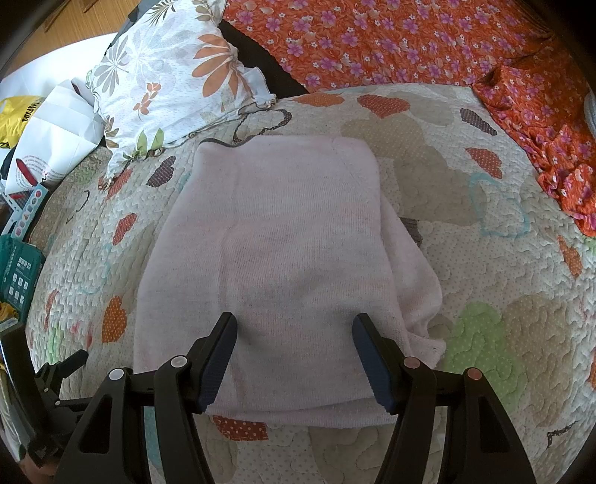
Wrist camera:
The straight-line distance between the floral pillow @ (x=168, y=78) and the pale pink knitted garment @ (x=283, y=261) is 43 cm.
The camera is separated from the pale pink knitted garment @ (x=283, y=261) by 14 cm.
Measured from the camera, the surface at (x=284, y=300) is 13 cm away.
Measured from the camera, the floral pillow @ (x=168, y=78) is 28 cm away.
Of the pair the surface at (x=164, y=313) and the surface at (x=357, y=315), the one farther out is the surface at (x=164, y=313).
The surface at (x=256, y=373) sits 12 cm from the camera.
